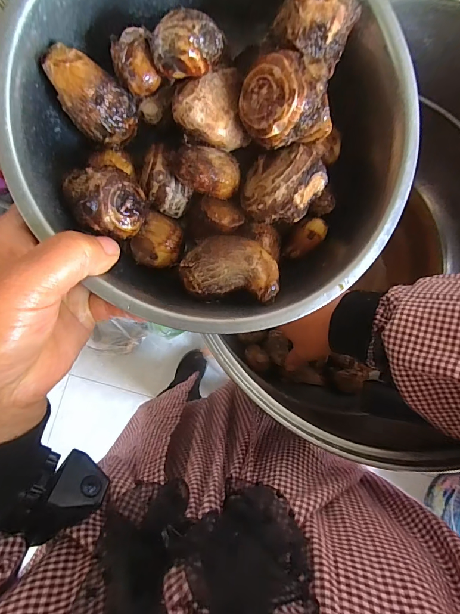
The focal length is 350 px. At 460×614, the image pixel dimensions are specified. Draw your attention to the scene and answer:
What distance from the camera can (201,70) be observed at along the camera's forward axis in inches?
6.45

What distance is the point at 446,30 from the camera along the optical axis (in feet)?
0.999

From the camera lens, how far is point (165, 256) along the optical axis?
202 millimetres

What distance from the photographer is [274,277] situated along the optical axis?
0.606 ft

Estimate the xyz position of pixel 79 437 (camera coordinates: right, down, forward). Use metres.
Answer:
(-0.484, 0.421, 1.112)

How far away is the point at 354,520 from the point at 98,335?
0.897 metres

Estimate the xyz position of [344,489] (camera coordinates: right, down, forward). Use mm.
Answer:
(85, 135, 257)

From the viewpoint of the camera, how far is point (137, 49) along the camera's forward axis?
165mm

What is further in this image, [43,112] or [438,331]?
[438,331]

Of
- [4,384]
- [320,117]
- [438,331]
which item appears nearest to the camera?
[4,384]

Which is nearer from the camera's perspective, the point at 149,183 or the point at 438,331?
the point at 149,183

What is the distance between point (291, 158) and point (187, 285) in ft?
0.281

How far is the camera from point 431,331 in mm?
229

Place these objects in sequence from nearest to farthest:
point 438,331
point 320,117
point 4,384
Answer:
point 4,384 < point 320,117 < point 438,331

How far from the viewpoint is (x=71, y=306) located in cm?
18.4

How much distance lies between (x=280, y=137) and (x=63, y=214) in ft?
0.382

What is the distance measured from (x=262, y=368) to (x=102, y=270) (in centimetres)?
28.6

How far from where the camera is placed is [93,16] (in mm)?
181

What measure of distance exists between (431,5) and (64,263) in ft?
1.178

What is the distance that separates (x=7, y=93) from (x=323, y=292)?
174 millimetres

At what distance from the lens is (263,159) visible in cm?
18.6

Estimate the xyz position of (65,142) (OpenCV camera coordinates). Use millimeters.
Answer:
(-94, -93, 196)

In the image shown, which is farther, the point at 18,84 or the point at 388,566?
the point at 388,566
